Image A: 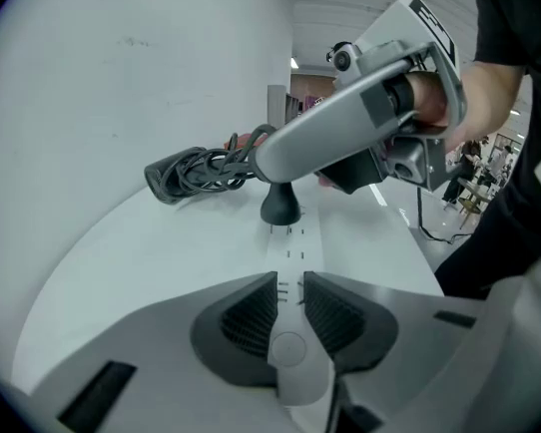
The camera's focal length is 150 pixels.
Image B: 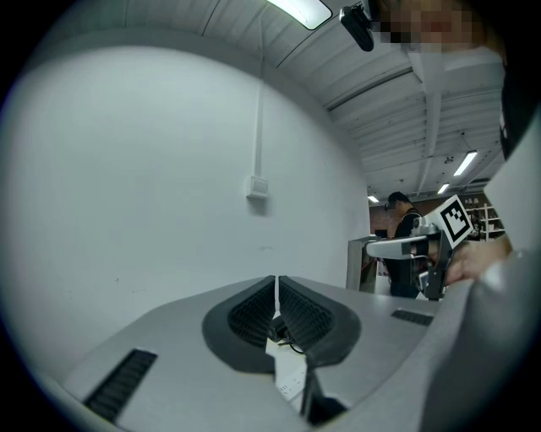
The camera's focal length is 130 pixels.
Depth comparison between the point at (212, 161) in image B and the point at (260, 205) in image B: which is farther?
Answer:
point at (260, 205) in image B
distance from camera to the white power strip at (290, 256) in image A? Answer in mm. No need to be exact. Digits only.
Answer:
142
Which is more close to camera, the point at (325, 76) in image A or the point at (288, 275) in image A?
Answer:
point at (288, 275) in image A
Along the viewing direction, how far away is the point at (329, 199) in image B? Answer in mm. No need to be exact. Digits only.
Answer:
949
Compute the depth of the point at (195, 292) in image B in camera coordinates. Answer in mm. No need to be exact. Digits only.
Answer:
376
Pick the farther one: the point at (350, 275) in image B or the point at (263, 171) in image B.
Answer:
point at (350, 275) in image B
